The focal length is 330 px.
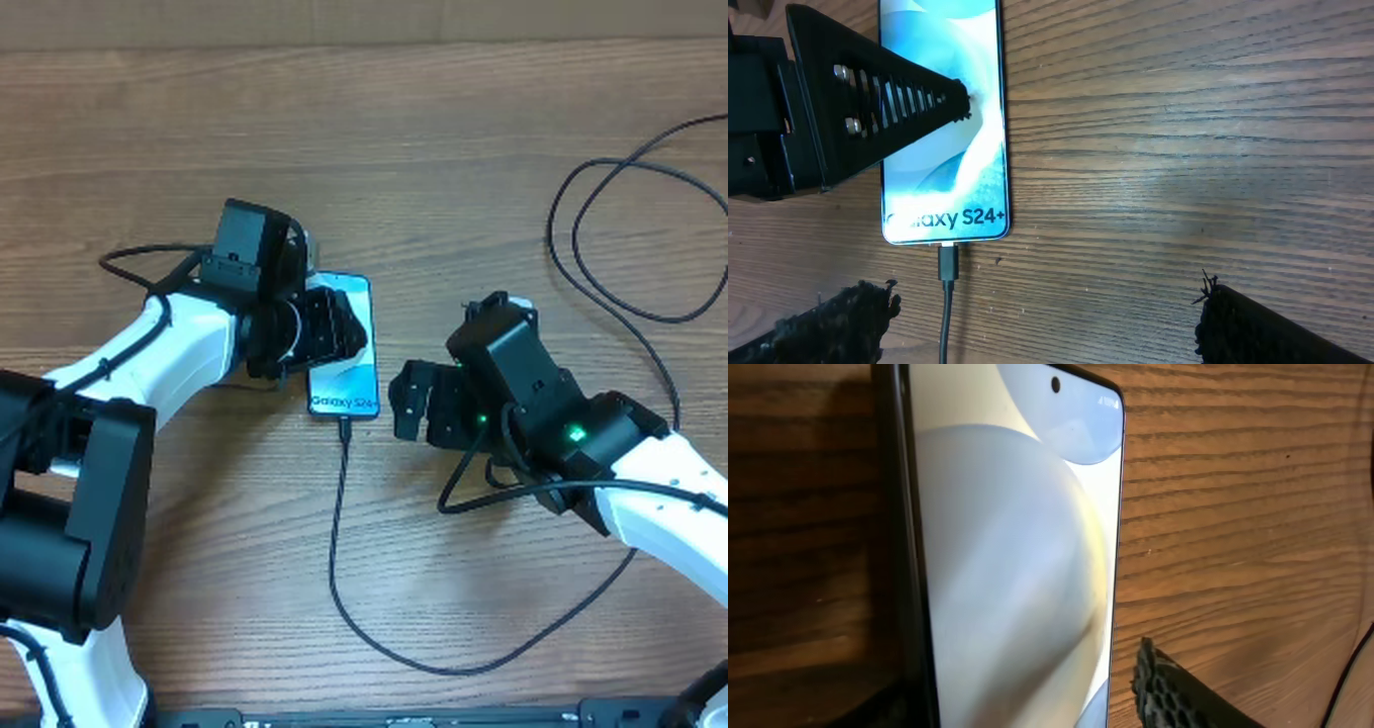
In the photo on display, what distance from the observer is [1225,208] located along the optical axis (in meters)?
0.160

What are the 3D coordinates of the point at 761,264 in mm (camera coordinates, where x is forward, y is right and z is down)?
(296, -262, 77)

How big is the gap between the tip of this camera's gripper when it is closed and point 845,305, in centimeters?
5.1

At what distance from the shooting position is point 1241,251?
0.156 m

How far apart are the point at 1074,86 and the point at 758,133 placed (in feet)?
0.475

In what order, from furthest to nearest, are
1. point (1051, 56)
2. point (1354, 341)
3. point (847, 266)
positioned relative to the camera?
point (847, 266) > point (1051, 56) > point (1354, 341)

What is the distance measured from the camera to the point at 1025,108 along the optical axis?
20.2 cm

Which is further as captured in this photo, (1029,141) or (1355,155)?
(1029,141)

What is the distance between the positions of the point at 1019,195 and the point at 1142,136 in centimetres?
7.9

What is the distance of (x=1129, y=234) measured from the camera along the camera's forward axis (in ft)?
0.578

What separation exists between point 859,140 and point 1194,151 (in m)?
0.155

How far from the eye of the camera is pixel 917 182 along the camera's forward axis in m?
0.216

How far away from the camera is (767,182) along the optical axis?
11.1 centimetres

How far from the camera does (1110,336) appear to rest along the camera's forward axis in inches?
7.01

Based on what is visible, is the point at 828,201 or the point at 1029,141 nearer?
the point at 1029,141

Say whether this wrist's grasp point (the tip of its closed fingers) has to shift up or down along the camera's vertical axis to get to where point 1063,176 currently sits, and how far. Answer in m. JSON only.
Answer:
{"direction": "up", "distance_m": 0.037}

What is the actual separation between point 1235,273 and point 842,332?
0.161 meters

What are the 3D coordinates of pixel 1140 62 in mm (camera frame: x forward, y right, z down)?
(177, 50, -64)

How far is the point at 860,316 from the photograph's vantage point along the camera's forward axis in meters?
0.080

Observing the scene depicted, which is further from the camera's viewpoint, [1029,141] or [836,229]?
[836,229]

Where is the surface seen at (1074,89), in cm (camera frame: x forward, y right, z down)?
(19.0, 1.5, -5.3)

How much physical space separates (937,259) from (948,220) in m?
0.026

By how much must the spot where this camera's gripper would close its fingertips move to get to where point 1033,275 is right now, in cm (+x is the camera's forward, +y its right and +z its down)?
(10.1, -0.9, 2.2)

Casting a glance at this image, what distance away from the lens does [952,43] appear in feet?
0.695

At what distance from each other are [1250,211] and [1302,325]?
55 mm

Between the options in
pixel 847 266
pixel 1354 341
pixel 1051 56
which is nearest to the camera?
pixel 1354 341

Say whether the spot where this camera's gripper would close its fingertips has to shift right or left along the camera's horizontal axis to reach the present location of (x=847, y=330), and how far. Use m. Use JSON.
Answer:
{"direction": "left", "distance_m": 0.047}
